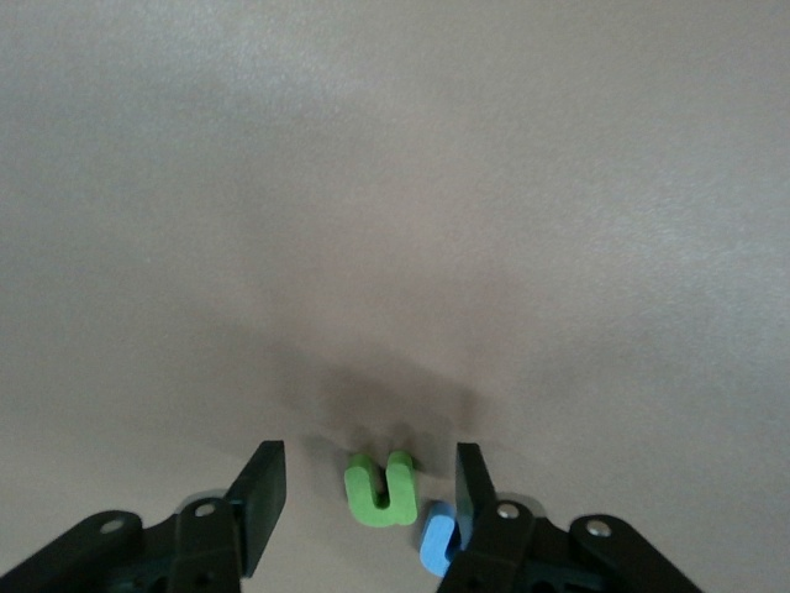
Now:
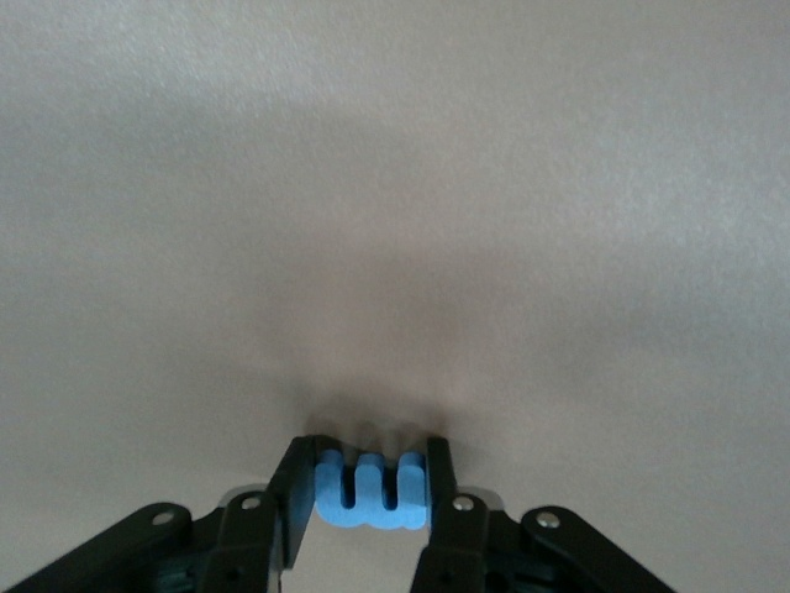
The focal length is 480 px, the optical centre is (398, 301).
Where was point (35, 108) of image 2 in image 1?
[239, 169]
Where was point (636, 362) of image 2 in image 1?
[751, 472]
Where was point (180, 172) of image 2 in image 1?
[363, 245]
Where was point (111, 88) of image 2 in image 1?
[315, 161]
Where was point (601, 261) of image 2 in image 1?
[737, 379]
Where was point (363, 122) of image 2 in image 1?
[544, 227]
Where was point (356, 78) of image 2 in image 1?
[546, 188]
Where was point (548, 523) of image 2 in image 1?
on the gripper
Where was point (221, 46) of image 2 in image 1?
[427, 140]
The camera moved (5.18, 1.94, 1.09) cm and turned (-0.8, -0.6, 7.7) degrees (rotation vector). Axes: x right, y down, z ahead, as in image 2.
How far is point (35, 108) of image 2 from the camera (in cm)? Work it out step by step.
In image 1: (239, 169)
Lens distortion: small
With the camera's turn undone = (239, 169) rotated by (0.8, 0.6, -7.7) degrees = (227, 184)
Parallax in x = 227 - 35 = 192 px
Pixels from centre = 227 - 398 = -171 px
Depth = (focal length × move right - pixels from centre × move ahead) / parallax = (480 × 5.18 - (-171) × 1.09) / 192 = (2486.4 - (-186.39)) / 192 = 2672.79 / 192 = 13.9 cm
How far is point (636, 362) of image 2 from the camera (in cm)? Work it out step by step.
In image 1: (751, 472)
Lens distortion: small
With the camera's turn undone = (751, 472) rotated by (0.8, 0.6, -7.7) degrees = (777, 417)
Parallax in x = 777 - 636 = 141 px
Pixels from centre = 777 - 398 = 379 px
Depth = (focal length × move right - pixels from centre × move ahead) / parallax = (480 × 5.18 - 379 × 1.09) / 141 = (2486.4 - 413.11) / 141 = 2073.29 / 141 = 14.7 cm
